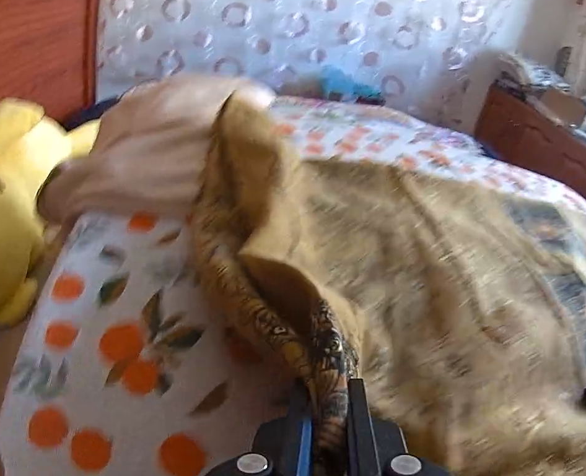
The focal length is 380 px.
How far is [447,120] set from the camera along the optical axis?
2.190 meters

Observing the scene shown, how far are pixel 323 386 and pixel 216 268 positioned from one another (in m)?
0.095

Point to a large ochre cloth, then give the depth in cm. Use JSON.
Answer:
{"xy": [463, 278], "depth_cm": 22.1}

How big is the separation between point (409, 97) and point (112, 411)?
229.3cm

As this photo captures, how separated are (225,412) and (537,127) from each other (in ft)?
7.025

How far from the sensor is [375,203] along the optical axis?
0.950 feet

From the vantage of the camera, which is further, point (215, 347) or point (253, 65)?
point (253, 65)

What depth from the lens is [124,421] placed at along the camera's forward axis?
0.140 m

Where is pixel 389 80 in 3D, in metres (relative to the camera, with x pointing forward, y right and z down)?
(2.044, 0.533, -0.934)

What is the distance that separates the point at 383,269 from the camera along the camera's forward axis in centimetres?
22.5

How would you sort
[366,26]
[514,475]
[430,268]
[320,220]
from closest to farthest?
[514,475]
[430,268]
[320,220]
[366,26]

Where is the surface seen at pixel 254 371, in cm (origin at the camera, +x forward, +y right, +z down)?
(17.2, -1.9, 6.2)

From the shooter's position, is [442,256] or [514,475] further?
[442,256]

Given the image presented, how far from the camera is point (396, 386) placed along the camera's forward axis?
0.519ft

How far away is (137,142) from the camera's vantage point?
276 millimetres

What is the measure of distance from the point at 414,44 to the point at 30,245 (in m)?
2.115

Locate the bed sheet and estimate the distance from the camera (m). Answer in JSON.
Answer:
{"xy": [91, 365], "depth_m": 0.158}

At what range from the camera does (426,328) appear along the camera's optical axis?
0.188 m

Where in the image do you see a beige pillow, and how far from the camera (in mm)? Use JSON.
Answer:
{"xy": [153, 154], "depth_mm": 270}

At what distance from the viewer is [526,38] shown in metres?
1.862
